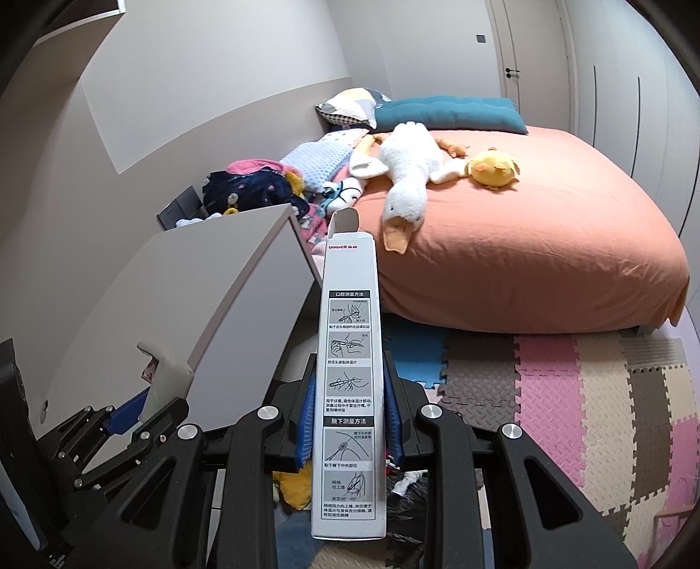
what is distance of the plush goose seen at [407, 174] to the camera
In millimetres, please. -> 851 millimetres.
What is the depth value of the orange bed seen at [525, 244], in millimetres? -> 677 millimetres.
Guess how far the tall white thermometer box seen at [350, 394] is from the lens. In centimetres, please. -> 9.5 centimetres.
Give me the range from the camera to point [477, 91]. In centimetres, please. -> 190.0 centimetres.
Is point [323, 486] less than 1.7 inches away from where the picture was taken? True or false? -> False.
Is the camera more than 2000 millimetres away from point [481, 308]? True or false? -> False.
